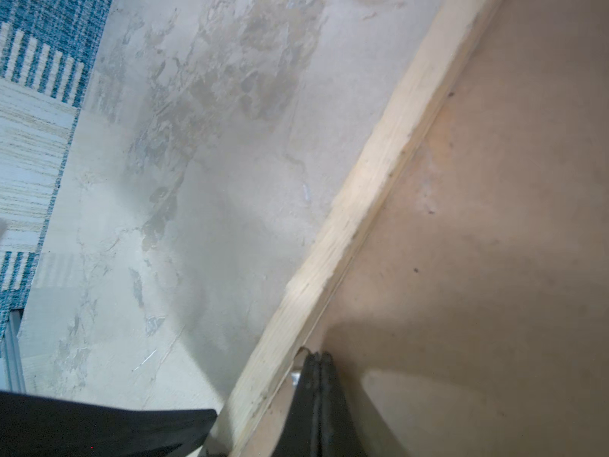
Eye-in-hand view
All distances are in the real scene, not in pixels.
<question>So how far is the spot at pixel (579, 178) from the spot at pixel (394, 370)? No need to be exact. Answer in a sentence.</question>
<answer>The Euclidean distance from the spot at pixel (579, 178) to the spot at pixel (394, 370) measures 8 centimeters.</answer>
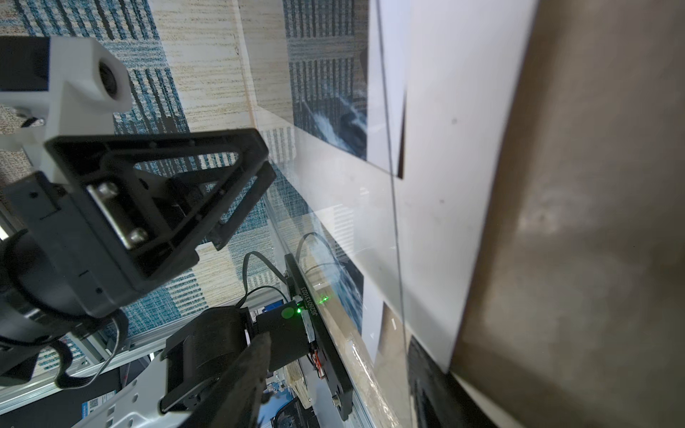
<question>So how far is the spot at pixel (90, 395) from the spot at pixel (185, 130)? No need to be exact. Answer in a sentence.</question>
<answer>The Euclidean distance from the spot at pixel (90, 395) to the spot at pixel (185, 130) measures 69 centimeters.</answer>
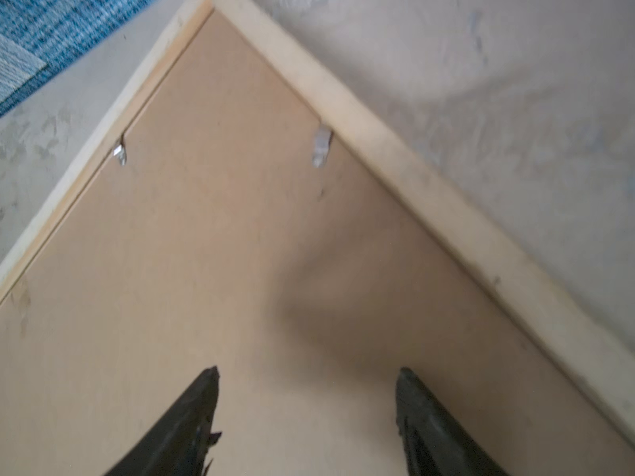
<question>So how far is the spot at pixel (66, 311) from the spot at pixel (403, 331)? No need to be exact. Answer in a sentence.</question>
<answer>The Euclidean distance from the spot at pixel (66, 311) to the spot at pixel (403, 331) measures 24 centimeters.</answer>
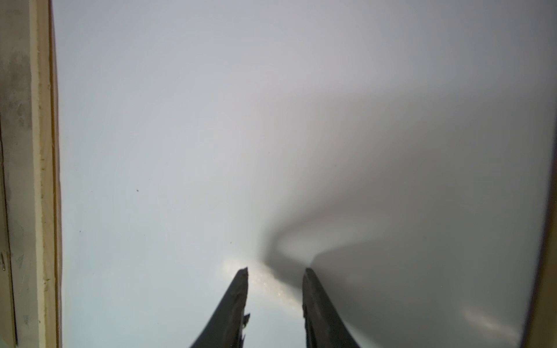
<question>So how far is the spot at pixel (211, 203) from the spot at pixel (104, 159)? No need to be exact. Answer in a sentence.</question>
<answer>The Euclidean distance from the spot at pixel (211, 203) to the spot at pixel (104, 159) measures 12 centimeters.</answer>
